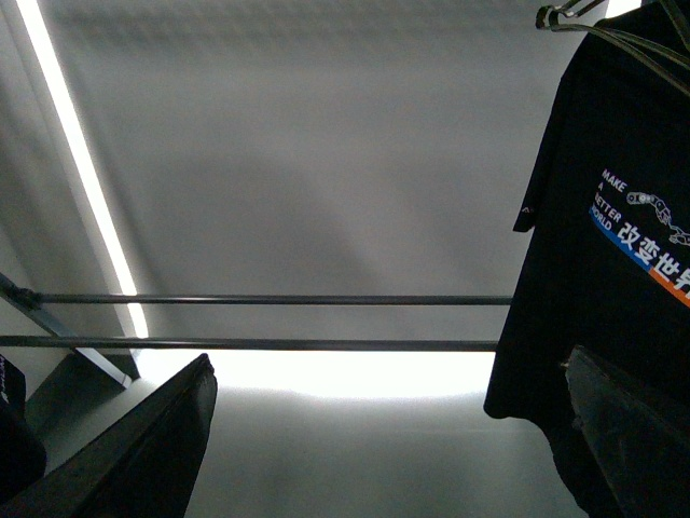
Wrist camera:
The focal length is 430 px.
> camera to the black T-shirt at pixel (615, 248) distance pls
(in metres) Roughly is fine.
Approximately 0.61 metres.
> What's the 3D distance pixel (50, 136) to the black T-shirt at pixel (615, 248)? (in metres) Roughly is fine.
Approximately 1.38 metres.
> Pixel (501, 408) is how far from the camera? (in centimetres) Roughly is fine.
Approximately 88 centimetres.
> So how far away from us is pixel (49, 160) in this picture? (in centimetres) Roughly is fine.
Approximately 122 centimetres.
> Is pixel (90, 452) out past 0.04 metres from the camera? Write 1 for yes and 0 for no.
1
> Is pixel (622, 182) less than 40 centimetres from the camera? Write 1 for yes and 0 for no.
0
